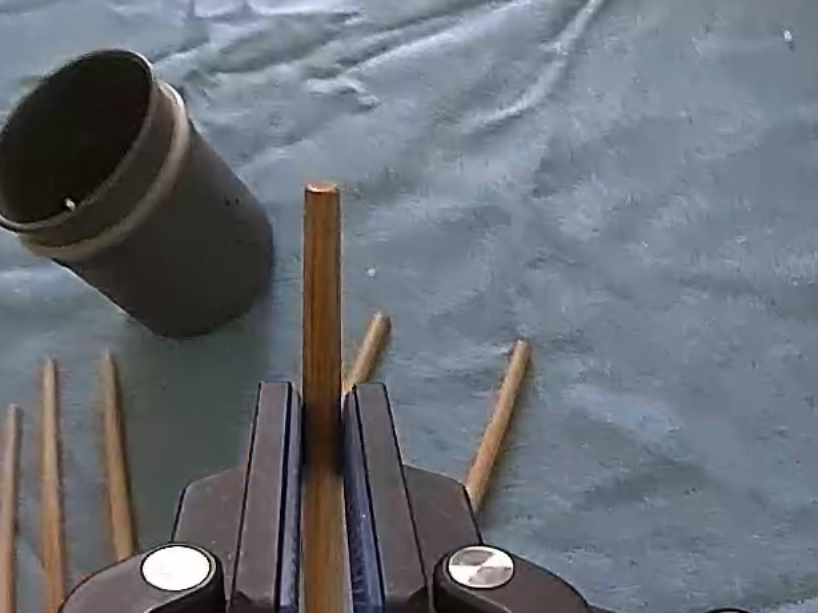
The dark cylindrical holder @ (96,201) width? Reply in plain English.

The real-world width of the dark cylindrical holder @ (96,201) is close to 0.068 metres.

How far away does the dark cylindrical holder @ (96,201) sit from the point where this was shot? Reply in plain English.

From the viewpoint of this photo, the dark cylindrical holder @ (96,201) is 0.270 metres away.

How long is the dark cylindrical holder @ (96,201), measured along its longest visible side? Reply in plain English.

The longest measurement of the dark cylindrical holder @ (96,201) is around 0.124 metres.

